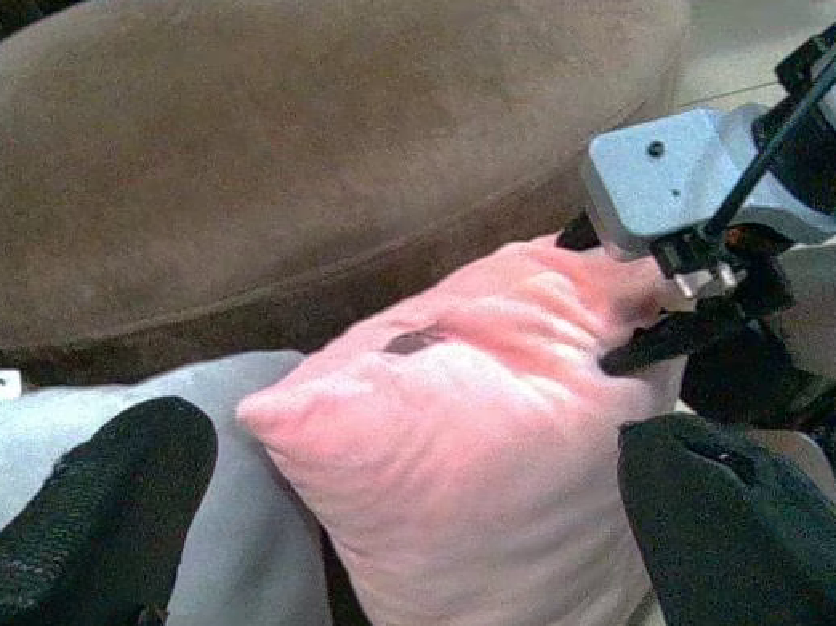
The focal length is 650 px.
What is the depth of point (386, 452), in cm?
31.0
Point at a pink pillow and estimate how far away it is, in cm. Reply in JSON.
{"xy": [446, 436], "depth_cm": 31.2}
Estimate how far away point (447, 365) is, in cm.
31.3
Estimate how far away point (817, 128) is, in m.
0.23
